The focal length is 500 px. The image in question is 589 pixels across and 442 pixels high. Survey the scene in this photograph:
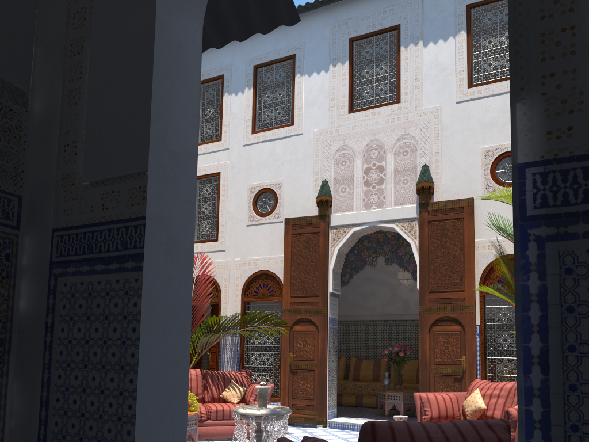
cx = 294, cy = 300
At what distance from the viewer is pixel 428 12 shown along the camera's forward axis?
228 inches

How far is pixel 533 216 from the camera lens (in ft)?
2.59

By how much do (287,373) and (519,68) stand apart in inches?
212

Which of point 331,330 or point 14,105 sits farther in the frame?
point 331,330

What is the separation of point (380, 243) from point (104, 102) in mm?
5023

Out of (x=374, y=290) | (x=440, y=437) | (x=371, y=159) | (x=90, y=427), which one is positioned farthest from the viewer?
(x=374, y=290)

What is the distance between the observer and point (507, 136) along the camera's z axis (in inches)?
207

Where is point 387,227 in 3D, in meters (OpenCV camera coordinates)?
(1.07, -0.84, 5.79)

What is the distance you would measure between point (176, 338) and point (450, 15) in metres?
6.00

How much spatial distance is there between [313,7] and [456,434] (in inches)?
267

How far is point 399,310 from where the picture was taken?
7945 millimetres

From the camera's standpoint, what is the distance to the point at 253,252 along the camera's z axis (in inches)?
258

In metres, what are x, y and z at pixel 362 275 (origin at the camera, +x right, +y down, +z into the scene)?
(1.12, -0.41, 8.28)

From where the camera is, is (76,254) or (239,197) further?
(239,197)

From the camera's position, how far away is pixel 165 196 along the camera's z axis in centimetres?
102

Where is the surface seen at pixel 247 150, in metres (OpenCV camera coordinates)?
(-0.63, -2.01, 6.76)

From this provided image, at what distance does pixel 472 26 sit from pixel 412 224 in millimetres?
3233

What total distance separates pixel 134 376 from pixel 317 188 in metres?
5.34

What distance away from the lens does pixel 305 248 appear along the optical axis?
20.1ft

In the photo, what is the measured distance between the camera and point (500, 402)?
402 centimetres

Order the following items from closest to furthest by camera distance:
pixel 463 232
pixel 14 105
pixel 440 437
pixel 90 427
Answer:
1. pixel 90 427
2. pixel 14 105
3. pixel 440 437
4. pixel 463 232

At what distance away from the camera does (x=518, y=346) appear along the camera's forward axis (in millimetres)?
692

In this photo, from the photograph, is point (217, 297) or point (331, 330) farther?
point (217, 297)
